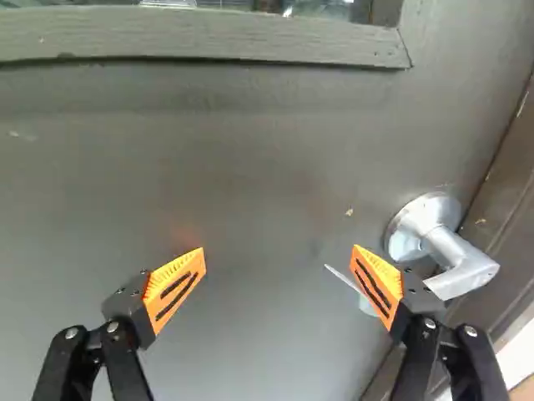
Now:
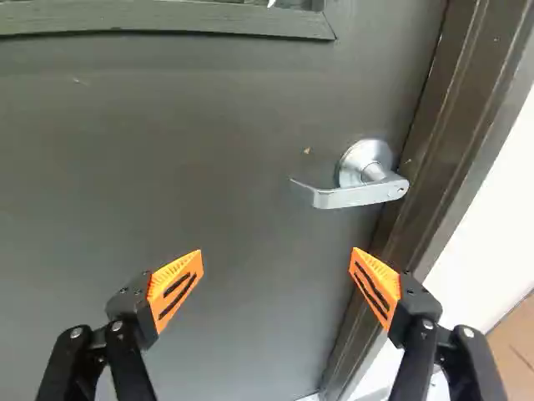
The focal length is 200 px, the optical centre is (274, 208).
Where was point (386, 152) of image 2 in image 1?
[455, 211]
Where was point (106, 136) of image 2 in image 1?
[65, 209]
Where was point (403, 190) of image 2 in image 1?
[489, 276]
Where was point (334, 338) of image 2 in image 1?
out of view
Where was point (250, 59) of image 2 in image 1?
[283, 97]
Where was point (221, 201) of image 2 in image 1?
[231, 279]
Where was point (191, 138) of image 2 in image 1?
[191, 206]
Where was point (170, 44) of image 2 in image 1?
[160, 78]
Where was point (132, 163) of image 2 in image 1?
[105, 241]
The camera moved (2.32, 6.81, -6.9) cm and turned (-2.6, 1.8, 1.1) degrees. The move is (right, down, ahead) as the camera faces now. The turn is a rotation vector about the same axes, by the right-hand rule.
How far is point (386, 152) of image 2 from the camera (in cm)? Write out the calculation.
Match in image 1: (455, 211)
Lens distortion: small
Without the rotation = (455, 211) rotated by (2.6, -1.8, -1.1) degrees = (444, 199)
Parallax in x = 444 − 386 = 58 px
Pixels from centre = 444 − 274 = 170 px
Depth = (focal length × move right − pixels from centre × move ahead) ÷ parallax = (200 × 2.32 − 170 × (-6.9)) ÷ 58 = (464 − (-1173)) ÷ 58 = 1637 ÷ 58 = 28.2 cm
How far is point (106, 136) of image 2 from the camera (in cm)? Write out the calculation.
Match in image 1: (65, 209)
Lens distortion: small
Without the rotation = (65, 209) rotated by (2.6, -1.8, -1.1) degrees = (51, 204)
Parallax in y = 204 − 136 = 68 px
Pixels from centre = 204 − 208 = -4 px
Depth = (focal length × move down − pixels from centre × move ahead) ÷ parallax = (200 × 6.81 − (-4) × (-6.9)) ÷ 68 = (1362 − 27.6) ÷ 68 = 1334.4 ÷ 68 = 19.6 cm
